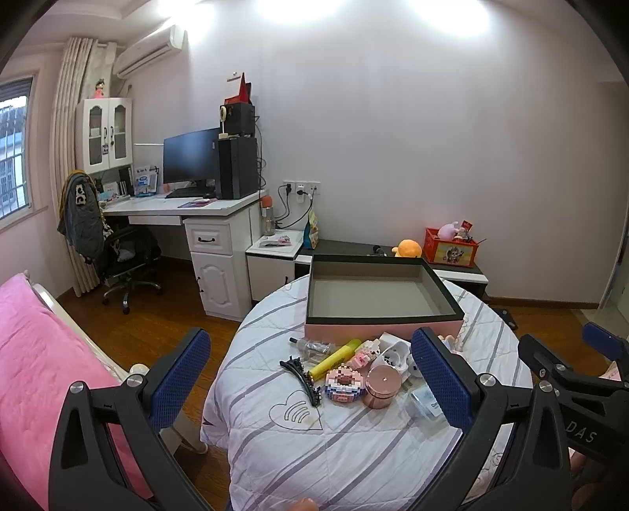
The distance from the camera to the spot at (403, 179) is 1.41 metres.
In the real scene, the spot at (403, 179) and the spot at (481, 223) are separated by 0.66 metres, point to point.
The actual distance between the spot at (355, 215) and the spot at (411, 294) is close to 1.12 metres.
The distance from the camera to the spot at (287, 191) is 1.59 metres.
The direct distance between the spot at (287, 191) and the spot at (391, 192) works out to 0.69 metres.
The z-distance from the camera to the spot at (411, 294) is 0.51 metres.
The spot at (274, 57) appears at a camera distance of 1.22 metres.
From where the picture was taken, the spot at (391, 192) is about 1.46 metres away.
